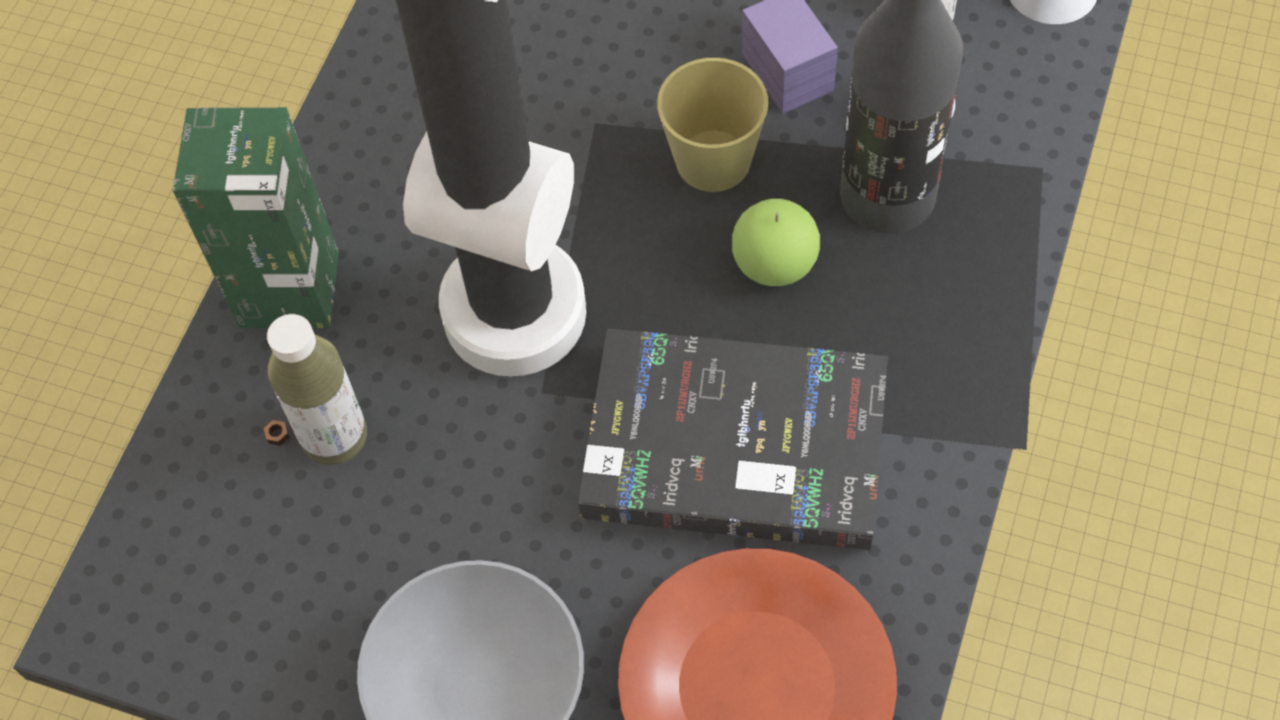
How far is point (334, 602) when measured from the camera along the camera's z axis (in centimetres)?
129.4

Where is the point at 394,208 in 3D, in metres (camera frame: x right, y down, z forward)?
(-0.197, -0.121, 1.451)

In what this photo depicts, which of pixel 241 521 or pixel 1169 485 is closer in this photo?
pixel 241 521

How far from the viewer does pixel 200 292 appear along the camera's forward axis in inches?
99.43

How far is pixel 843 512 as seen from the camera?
1.279 meters

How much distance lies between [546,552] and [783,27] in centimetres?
46.7

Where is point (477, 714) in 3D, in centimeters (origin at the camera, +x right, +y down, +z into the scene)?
(-11.2, 24.4, 124.6)

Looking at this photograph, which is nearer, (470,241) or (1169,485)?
(470,241)

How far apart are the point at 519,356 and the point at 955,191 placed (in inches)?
14.77

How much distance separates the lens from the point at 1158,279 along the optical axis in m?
2.470

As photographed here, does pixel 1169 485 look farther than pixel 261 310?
Yes

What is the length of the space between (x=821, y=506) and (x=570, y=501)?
184mm

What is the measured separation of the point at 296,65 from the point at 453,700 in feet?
5.413

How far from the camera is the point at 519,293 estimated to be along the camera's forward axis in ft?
4.303

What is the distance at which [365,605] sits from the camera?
1.292 meters

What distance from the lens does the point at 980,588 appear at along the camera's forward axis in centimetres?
227.1

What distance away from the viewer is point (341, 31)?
1.538 metres
